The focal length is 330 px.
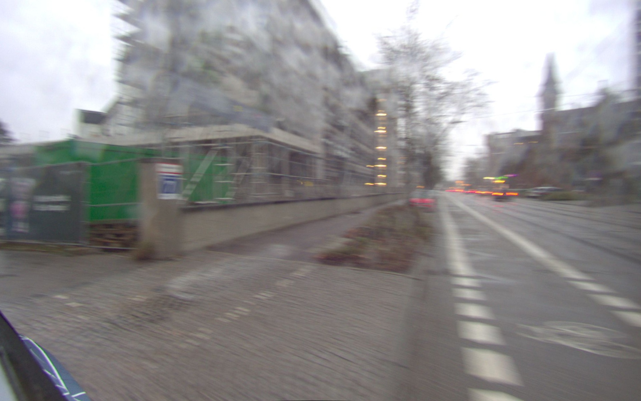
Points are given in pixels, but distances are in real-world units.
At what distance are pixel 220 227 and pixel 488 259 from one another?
20.8 feet

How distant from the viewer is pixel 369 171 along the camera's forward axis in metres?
71.7

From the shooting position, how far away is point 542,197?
1658 inches

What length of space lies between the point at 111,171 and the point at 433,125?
77.8 feet

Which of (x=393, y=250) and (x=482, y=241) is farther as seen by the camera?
(x=482, y=241)

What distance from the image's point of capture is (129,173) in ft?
34.9

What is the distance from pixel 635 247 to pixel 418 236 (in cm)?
487

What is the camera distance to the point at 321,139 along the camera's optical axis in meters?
38.5

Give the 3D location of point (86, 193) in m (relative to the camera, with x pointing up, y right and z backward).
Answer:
(0.12, -5.07, -7.38)

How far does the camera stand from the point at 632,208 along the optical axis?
2316 cm

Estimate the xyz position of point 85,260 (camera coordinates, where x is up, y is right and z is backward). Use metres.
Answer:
(-1.15, -4.46, -6.47)

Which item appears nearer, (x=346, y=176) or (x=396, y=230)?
(x=396, y=230)

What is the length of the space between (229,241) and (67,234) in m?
3.58

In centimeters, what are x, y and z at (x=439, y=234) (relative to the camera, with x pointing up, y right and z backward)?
(-107, 385, -1039)

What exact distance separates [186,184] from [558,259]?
8.21 m

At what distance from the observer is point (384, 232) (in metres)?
9.73

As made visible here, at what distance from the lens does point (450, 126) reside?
2672 cm

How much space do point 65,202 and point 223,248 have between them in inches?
144

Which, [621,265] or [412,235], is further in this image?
[412,235]

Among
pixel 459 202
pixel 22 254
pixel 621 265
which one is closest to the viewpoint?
pixel 621 265

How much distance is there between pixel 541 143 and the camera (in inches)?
2105

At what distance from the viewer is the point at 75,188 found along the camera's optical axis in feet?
24.4

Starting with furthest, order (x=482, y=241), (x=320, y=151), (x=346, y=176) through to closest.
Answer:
(x=346, y=176) → (x=320, y=151) → (x=482, y=241)
